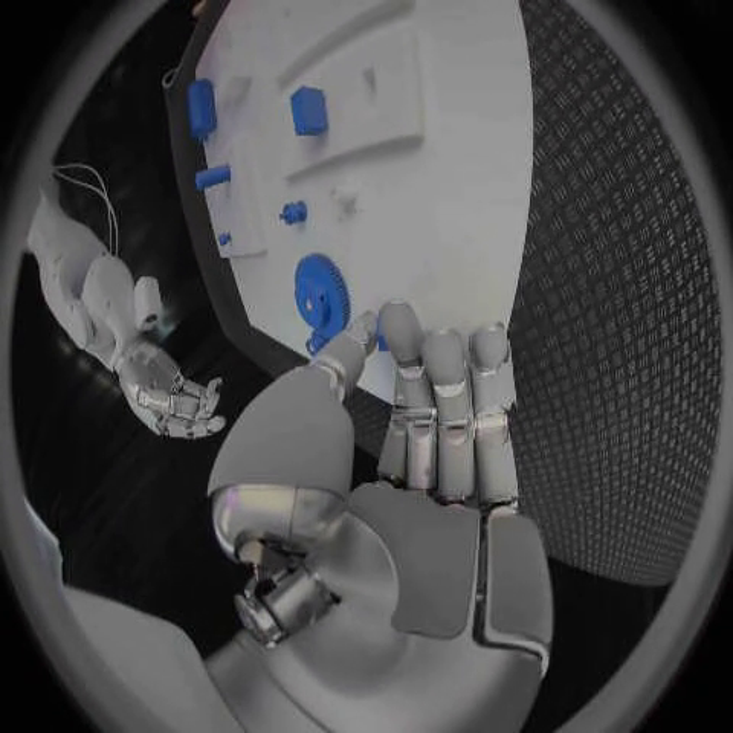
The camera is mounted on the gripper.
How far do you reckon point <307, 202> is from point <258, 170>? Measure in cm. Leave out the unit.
7.7
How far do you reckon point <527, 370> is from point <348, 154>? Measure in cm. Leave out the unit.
15.3
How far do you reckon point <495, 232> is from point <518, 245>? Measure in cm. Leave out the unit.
1.3
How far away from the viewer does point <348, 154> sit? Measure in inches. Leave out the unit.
4.0
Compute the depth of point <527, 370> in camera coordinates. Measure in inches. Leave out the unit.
4.2
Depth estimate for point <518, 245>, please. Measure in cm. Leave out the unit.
8.0
